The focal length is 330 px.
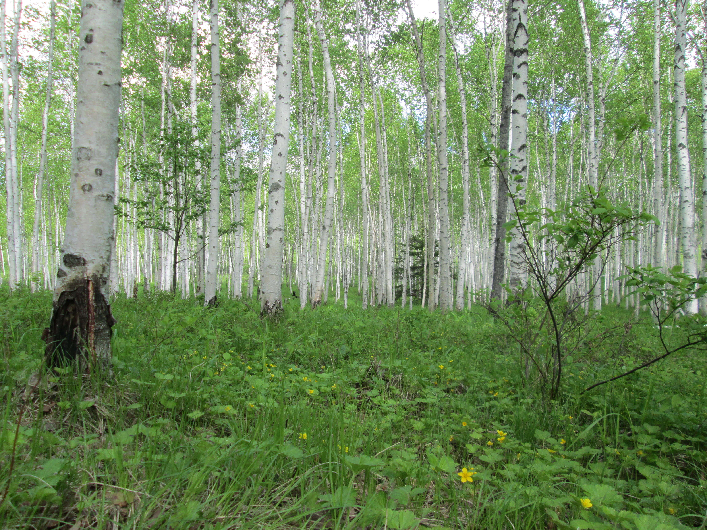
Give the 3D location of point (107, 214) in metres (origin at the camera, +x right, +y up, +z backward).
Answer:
(-1.62, 0.33, -2.19)

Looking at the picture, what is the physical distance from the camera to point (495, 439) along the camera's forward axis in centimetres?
197

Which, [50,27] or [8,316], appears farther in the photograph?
[50,27]

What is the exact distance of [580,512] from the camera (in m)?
1.31

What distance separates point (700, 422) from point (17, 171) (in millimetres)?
18242

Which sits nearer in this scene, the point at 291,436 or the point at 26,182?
the point at 291,436

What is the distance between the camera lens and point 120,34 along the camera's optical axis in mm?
2238

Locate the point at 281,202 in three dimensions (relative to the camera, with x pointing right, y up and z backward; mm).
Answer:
(-1195, 1046, -5527)

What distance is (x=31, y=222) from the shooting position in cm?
2345

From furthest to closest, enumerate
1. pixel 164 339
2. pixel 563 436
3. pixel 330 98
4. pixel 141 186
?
pixel 141 186
pixel 330 98
pixel 164 339
pixel 563 436

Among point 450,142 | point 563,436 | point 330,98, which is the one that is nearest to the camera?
point 563,436

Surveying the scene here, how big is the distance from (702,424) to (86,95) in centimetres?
440

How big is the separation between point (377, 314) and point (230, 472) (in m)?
5.85

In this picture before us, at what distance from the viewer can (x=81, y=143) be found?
2127 mm

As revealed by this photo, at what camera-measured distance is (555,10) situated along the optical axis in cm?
1177

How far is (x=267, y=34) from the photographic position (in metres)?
12.5

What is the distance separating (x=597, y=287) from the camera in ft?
44.0

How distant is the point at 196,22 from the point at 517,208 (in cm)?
1080

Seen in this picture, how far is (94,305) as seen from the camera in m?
2.10

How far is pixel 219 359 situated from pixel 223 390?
87cm

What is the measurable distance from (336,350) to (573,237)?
95.9 inches

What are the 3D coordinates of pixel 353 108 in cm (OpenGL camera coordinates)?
(-2, 747, -1581)
